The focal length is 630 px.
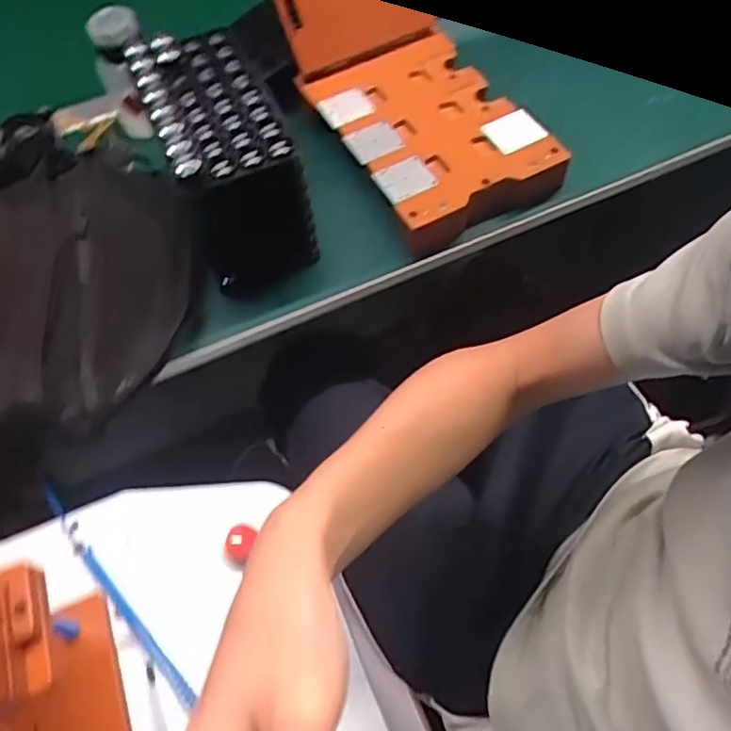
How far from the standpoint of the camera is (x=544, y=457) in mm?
635

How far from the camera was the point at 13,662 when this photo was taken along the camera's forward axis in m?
0.309

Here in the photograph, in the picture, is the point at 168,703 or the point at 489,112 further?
the point at 489,112

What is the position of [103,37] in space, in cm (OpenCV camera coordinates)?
(-26.5, -33.2, 63.6)

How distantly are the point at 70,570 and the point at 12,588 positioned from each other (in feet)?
0.551

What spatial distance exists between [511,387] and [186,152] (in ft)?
0.968

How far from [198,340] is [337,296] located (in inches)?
5.01

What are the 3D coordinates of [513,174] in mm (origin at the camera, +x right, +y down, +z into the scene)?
(137, -176, 580)

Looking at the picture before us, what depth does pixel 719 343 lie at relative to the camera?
365mm

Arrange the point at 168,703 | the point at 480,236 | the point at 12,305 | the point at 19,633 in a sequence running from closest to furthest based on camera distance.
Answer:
the point at 19,633 → the point at 168,703 → the point at 12,305 → the point at 480,236

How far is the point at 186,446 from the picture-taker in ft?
2.281

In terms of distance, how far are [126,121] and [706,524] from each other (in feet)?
2.186

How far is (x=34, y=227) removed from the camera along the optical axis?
0.558m

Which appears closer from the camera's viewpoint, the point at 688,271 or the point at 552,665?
the point at 688,271

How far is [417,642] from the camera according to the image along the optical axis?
1.825 ft

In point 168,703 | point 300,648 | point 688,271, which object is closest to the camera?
point 300,648

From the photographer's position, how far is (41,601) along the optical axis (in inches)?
12.94

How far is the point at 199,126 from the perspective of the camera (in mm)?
505

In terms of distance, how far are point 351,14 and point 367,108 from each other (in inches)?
3.37

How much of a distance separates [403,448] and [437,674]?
0.998 ft

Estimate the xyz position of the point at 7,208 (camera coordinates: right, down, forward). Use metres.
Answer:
(-0.316, -0.138, 0.555)

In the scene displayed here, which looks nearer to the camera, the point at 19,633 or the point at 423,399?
the point at 19,633

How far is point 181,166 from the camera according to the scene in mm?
457
